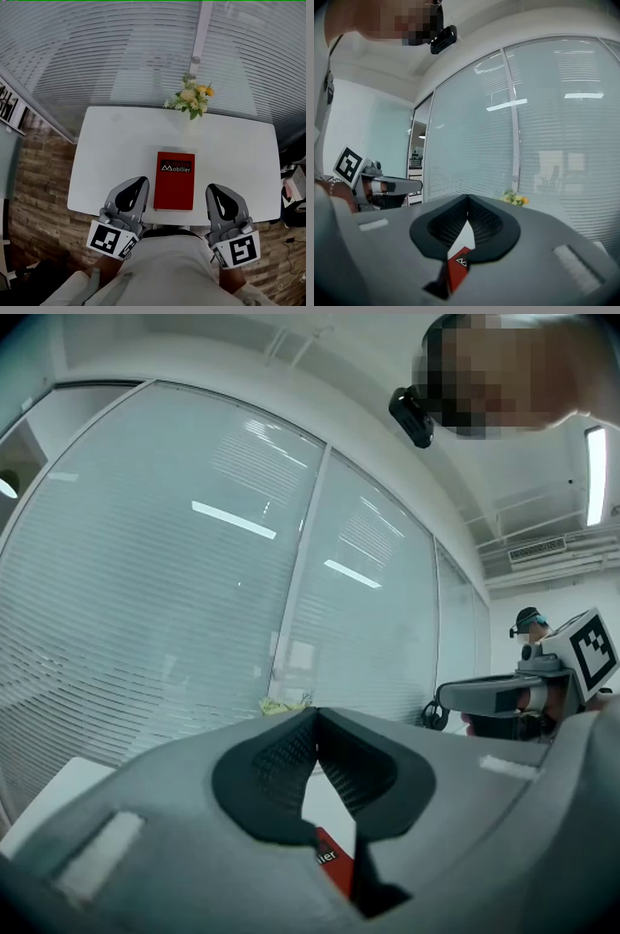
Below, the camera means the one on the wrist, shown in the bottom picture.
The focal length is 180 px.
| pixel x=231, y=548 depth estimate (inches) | 20 |
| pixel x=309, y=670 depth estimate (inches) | 25 |
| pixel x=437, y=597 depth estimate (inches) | 45 |
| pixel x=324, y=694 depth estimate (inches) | 26 |
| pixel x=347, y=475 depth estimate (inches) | 32 |
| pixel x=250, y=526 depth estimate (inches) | 22 |
